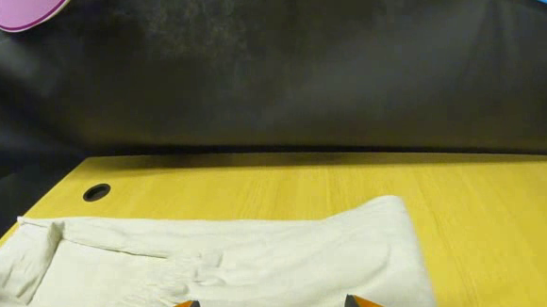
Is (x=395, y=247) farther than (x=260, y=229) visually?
No

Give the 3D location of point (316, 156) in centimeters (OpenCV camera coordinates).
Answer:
(7.3, 0.6, 51.0)

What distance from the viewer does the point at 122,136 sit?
0.475 m

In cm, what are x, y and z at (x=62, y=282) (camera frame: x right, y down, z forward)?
(-24.3, 16.0, 25.4)

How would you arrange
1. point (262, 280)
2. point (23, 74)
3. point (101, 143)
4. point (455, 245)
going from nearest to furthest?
point (262, 280) < point (455, 245) < point (23, 74) < point (101, 143)

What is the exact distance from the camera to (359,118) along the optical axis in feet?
1.412

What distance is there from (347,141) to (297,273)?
28.2 cm

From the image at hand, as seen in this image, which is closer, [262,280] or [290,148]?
[262,280]

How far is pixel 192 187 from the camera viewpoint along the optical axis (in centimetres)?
44.9

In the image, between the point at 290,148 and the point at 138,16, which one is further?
the point at 290,148

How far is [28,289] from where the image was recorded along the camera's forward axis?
0.232 metres

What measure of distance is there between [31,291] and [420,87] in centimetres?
59.5

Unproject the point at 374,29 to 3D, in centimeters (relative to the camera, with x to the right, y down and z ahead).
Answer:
(13.3, -18.9, 35.5)

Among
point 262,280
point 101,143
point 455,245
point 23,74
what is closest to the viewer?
point 262,280

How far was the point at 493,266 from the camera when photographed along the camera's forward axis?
257 mm

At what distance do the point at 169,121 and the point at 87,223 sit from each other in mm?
212

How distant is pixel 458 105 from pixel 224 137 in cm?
37.0

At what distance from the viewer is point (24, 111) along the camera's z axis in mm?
420

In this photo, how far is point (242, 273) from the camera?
0.256 metres

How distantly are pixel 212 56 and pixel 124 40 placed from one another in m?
0.132

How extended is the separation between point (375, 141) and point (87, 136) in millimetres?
500

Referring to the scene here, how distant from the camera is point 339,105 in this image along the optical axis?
421 mm

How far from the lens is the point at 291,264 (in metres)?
0.252
